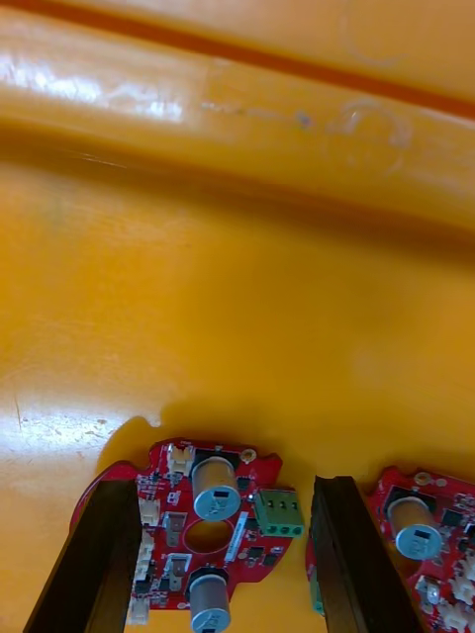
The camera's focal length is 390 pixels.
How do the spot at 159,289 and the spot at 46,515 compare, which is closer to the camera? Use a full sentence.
Looking at the spot at 159,289 and the spot at 46,515, the camera sits closer to the spot at 159,289.
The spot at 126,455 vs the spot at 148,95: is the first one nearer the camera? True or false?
False.
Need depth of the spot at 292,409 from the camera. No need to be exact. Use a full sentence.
From the viewpoint of this photo, the spot at 292,409 is 15 centimeters away.
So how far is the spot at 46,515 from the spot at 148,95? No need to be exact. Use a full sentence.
Going straight from the spot at 46,515 to the spot at 148,95 covers 18 centimeters.
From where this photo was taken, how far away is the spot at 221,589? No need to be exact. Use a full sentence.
The spot at 221,589 has a depth from the camera of 16 centimeters.
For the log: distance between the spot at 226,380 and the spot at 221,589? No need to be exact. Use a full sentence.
In the real scene, the spot at 226,380 and the spot at 221,589 are separated by 9 centimeters, point to point.
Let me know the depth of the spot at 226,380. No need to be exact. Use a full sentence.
The range from the camera to the spot at 226,380 is 14 centimeters.
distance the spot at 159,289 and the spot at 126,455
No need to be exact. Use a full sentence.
The distance of the spot at 159,289 from the spot at 126,455 is about 7 centimeters.
